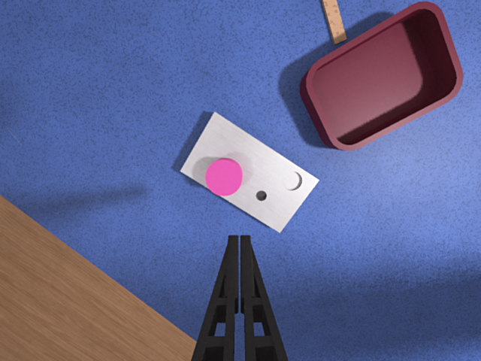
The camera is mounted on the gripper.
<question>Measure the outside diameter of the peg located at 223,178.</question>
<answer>3.4 cm</answer>
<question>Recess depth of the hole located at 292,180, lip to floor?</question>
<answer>0.3 cm</answer>
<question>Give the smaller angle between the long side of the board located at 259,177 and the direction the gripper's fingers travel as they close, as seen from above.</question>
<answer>33 deg</answer>
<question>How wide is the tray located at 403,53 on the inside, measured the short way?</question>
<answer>7.5 cm</answer>
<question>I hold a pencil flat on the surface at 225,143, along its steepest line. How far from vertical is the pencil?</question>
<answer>90 deg</answer>
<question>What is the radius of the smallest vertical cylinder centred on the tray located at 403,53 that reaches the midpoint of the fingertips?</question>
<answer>15.9 cm</answer>
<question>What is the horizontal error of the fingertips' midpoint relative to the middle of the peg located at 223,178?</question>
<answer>2.9 cm</answer>
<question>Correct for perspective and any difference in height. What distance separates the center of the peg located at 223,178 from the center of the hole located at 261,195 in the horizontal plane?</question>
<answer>4.2 cm</answer>
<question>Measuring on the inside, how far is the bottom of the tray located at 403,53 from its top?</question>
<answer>2.0 cm</answer>
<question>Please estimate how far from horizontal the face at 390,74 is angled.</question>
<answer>0 deg</answer>
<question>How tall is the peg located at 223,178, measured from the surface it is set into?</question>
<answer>1.8 cm</answer>
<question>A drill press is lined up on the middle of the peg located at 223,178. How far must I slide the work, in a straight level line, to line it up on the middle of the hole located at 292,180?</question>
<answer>6.7 cm</answer>
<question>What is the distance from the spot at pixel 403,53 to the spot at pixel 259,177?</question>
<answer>17.3 cm</answer>
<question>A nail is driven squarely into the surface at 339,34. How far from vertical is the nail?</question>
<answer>0 deg</answer>
